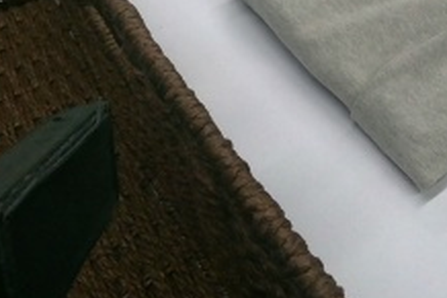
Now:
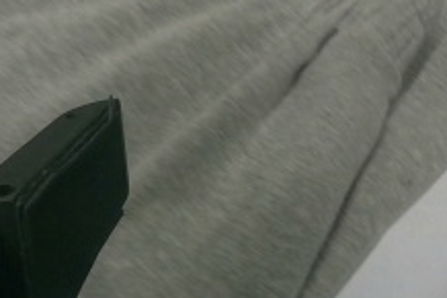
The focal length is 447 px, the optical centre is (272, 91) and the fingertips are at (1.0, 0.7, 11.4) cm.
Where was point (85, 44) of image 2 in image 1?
out of view
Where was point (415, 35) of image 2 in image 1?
out of view
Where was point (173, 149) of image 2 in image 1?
[409, 56]
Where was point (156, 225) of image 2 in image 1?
[405, 86]
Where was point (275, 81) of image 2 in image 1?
out of view
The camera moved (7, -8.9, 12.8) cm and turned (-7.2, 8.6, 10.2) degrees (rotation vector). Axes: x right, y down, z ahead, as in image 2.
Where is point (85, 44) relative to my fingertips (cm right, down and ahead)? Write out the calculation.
Match in image 1: out of view, so can't triangulate
Estimated depth ≈ 17.4 cm
Right of the camera = (x - centre x) · depth / focal length = (85 - 272) · 17.4 / 447 = -7.3 cm
Down from the camera = (y - centre y) · depth / focal length = (44 - 91) · 17.4 / 447 = -1.8 cm
From the fingertips = (right, down, depth) - fingertips = (-7.3, -1.8, 17.4) - (1.0, 0.7, 11.4) = (-8.3, -2.5, 6.0) cm
Would closing now pinch that exact spot? no
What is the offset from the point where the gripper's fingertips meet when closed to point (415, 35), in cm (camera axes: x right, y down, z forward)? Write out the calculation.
Match in image 1: out of view, so can't triangulate
Estimated depth ≈ 18.2 cm
Right of the camera = (x - centre x) · depth / focal length = (415 - 272) · 18.2 / 447 = 5.8 cm
Down from the camera = (y - centre y) · depth / focal length = (35 - 91) · 18.2 / 447 = -2.3 cm
From the fingertips = (right, down, depth) - fingertips = (5.8, -2.3, 18.2) - (1.0, 0.7, 11.4) = (4.8, -3.0, 6.8) cm
Would closing now pinch that exact spot? no
